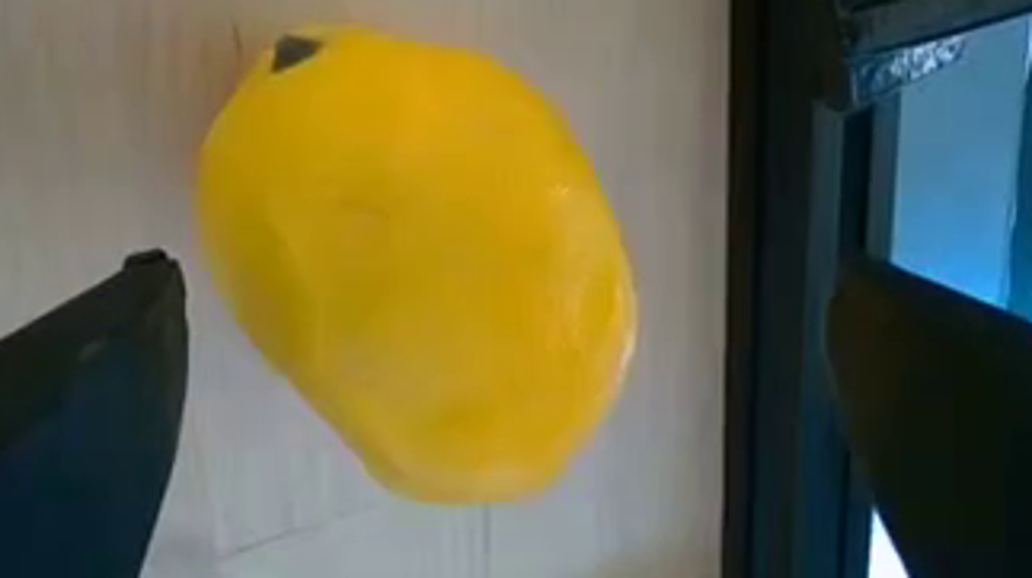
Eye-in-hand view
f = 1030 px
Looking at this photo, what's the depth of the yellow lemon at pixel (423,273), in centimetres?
11.2 cm.
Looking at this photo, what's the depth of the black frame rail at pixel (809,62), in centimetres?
16.2 cm.
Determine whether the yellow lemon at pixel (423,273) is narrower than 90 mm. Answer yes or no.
Yes.
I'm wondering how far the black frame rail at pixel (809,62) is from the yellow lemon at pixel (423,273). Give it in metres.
0.084 m.
